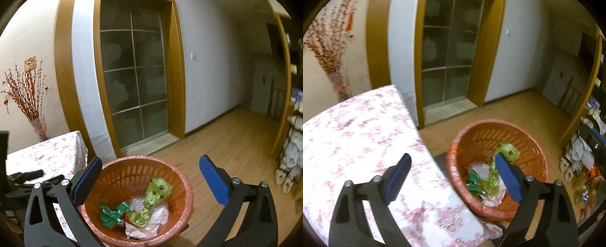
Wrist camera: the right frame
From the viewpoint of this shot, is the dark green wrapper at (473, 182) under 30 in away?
Yes

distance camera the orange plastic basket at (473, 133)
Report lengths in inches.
12.6 in

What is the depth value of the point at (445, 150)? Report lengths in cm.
110.6 cm

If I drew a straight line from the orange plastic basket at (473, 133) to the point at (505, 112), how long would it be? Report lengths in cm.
165.5 cm

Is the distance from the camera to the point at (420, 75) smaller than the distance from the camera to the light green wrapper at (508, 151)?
No

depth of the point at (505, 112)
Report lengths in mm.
1756 mm

